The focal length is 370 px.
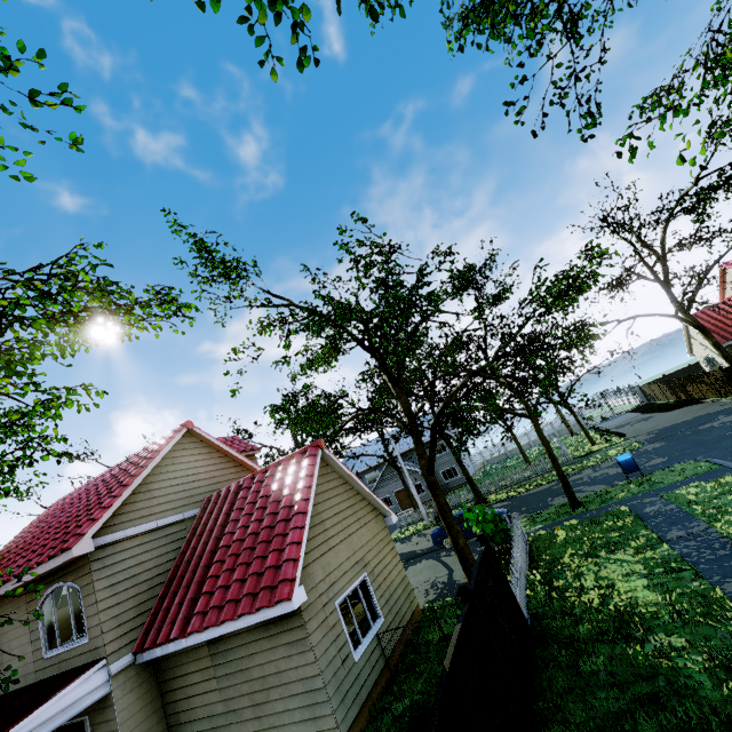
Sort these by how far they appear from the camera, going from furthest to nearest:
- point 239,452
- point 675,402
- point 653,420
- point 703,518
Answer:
point 675,402 > point 653,420 > point 239,452 > point 703,518

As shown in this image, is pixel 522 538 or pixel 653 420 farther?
pixel 653 420

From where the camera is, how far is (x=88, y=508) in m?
11.1

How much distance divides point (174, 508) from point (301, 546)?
599cm

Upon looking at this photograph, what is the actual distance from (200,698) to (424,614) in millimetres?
6941

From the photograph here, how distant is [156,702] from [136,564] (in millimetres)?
3363

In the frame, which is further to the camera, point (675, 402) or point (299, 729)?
point (675, 402)

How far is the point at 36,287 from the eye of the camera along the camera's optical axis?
10.1 m

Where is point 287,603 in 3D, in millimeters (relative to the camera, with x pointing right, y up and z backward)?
(-1686, -5106, -7875)

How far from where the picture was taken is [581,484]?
846 inches

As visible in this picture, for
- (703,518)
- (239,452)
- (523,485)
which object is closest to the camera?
(703,518)

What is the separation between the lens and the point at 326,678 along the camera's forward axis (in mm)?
7973

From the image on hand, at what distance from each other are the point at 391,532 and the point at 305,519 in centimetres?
2657

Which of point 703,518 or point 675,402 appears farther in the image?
point 675,402

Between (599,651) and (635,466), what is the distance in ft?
43.4

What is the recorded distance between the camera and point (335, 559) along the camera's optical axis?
402 inches

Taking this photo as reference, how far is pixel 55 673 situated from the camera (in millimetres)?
9594

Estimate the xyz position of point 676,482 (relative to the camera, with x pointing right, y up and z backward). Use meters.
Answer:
(12.91, -4.83, -15.22)

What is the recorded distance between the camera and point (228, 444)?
1698 centimetres

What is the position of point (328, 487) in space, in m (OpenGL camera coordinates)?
(-1.19, -3.88, -11.67)

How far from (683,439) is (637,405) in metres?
28.2

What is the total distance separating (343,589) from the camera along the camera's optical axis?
9.90m

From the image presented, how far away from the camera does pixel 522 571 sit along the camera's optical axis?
11508 millimetres
